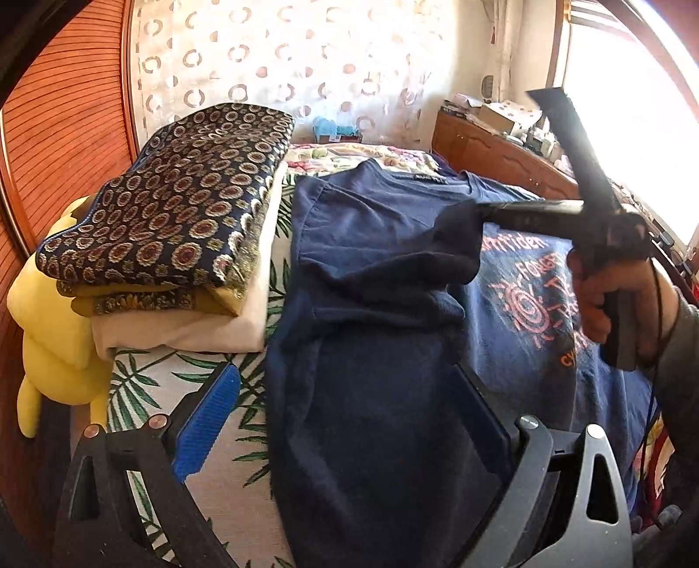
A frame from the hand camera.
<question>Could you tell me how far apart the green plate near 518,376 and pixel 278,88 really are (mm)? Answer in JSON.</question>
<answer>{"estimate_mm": null}</answer>
<question>camera to the navy T-shirt near 371,350 distance pls
Measure in mm. Answer in JSON.</question>
<answer>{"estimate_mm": 160}</answer>
<question>At which pixel can you see the dresser, and how far away, in mm? Answer in JSON.</question>
<answer>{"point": [493, 148], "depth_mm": 1386}</answer>
<question>distance from camera to pixel 250,146 (mm)? Answer in JSON.</question>
<answer>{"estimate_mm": 192}</answer>
<question>How far off is pixel 394,275 from whoever took this picture (mm)? Answer in JSON.</question>
<answer>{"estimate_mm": 182}</answer>
<question>Which is at less depth: pixel 132,267 or the leaf-print sheet near 143,375? Answer in JSON.</question>
<answer>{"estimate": "pixel 132,267"}</answer>
